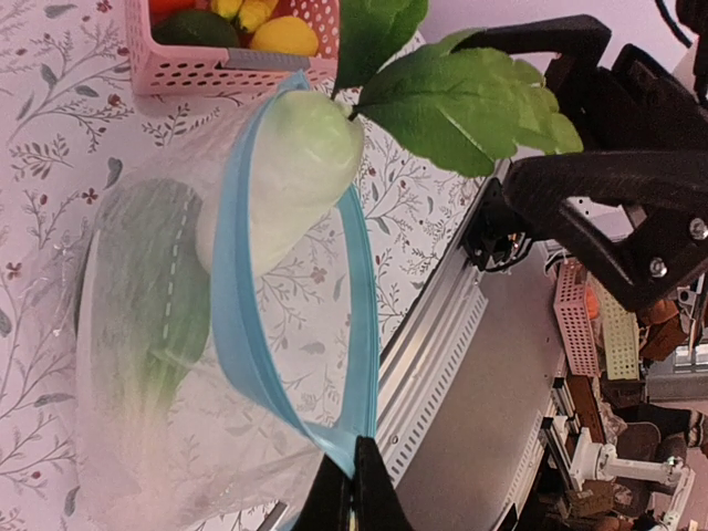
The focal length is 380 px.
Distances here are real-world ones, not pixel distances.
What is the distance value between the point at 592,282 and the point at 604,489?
3.016 feet

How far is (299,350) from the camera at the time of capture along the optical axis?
350 millimetres

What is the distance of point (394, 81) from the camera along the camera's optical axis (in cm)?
13.8

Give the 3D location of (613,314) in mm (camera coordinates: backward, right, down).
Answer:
(-747, 628, 129)

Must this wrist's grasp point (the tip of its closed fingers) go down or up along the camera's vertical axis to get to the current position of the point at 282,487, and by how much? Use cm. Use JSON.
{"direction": "down", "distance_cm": 15.8}

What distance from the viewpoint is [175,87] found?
0.281m

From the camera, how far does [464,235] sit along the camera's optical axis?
56.6 cm

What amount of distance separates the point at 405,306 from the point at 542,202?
37.3 centimetres

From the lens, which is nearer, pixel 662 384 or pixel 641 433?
pixel 641 433

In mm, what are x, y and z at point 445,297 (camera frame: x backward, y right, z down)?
(-512, 132, 50)

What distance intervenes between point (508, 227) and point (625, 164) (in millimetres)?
538

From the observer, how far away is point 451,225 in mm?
547

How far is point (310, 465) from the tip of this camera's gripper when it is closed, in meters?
0.269

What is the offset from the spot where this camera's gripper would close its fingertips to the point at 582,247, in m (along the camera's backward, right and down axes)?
(-0.005, 0.069, -0.056)

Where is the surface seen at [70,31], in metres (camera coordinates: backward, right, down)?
(-0.228, -0.249, -0.204)

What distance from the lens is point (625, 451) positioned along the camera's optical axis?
1174 millimetres

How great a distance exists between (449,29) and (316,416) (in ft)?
2.251

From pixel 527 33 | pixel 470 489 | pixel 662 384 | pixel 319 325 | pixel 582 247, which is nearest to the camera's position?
pixel 582 247

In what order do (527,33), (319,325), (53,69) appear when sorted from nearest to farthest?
(527,33)
(53,69)
(319,325)

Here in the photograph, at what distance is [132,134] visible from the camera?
0.879 ft

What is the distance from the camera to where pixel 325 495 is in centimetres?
6.6

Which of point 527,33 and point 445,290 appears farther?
point 445,290

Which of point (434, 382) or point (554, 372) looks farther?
point (554, 372)

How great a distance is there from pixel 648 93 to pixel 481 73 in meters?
0.071

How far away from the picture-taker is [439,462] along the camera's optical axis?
0.464 m

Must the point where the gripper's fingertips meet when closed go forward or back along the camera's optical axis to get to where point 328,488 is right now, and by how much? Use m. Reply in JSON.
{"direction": "back", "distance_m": 0.026}

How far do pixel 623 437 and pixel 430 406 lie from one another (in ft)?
4.678
